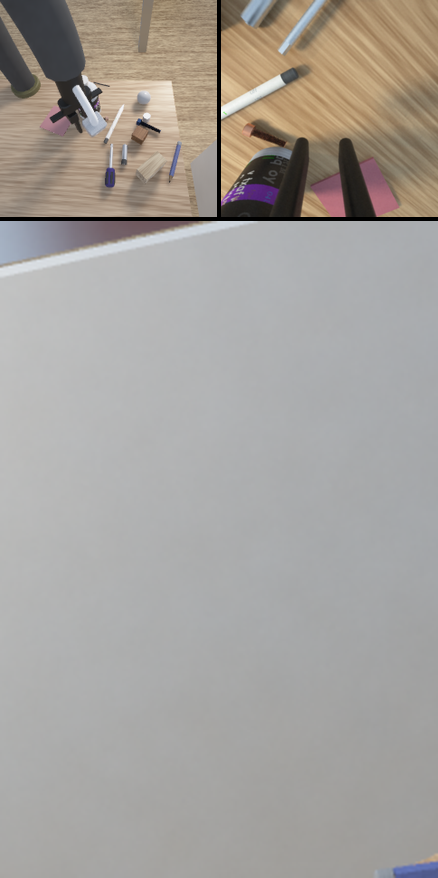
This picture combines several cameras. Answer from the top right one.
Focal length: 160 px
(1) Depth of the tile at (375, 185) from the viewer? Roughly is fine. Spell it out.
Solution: eighteen centimetres
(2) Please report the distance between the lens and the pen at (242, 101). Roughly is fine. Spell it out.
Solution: fourteen centimetres
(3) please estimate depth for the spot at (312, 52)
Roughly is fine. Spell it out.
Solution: fourteen centimetres
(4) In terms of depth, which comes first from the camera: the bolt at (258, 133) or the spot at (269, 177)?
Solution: the spot at (269, 177)
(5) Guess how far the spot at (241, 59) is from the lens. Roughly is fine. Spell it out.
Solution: fourteen centimetres
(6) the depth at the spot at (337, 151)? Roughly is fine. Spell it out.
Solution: seventeen centimetres
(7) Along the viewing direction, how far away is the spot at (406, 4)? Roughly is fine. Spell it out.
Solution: thirteen centimetres
